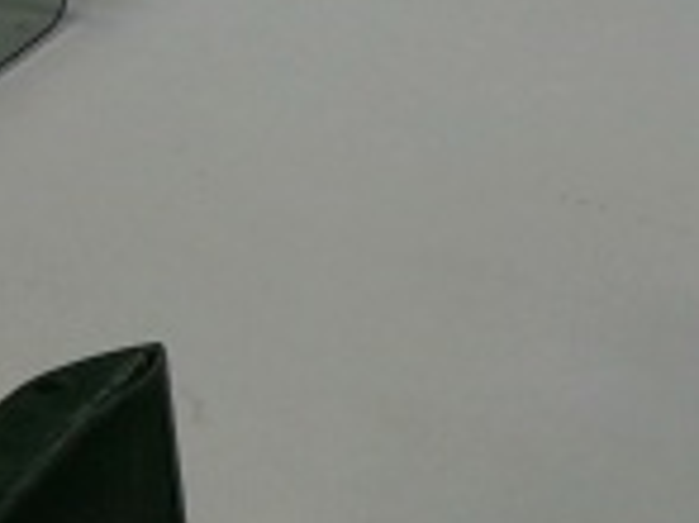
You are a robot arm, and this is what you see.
The distance from the camera to the spot at pixel [449, 2] comes out to 0.295 m.
The distance from the camera to the spot at pixel [111, 230] comes out to 0.254 m.
The distance from the camera to the spot at pixel [406, 154] comes out to 0.246 m.
The distance from the camera to the spot at pixel [325, 230] comes out to 0.233 m.
The distance from the camera to the spot at pixel [292, 492] comes out to 0.182 m.
The distance from the camera to the spot at pixel [244, 35] comes out to 0.307 m.
